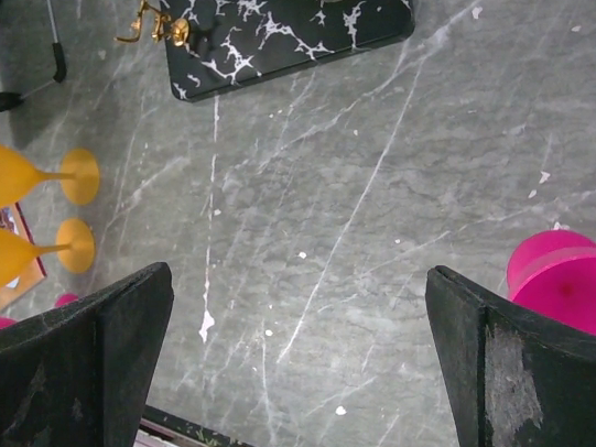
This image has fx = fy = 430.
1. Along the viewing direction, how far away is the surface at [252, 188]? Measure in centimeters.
It's 45.9 cm away.
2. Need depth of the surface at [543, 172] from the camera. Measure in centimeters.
33.6 cm or so.
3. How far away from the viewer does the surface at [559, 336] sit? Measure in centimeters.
That's 8.1 cm.
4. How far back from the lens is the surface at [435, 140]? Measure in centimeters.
37.2 cm or so.
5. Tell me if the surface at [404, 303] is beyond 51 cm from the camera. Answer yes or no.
no
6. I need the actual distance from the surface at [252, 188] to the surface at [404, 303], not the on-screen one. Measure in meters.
Looks like 0.193 m.
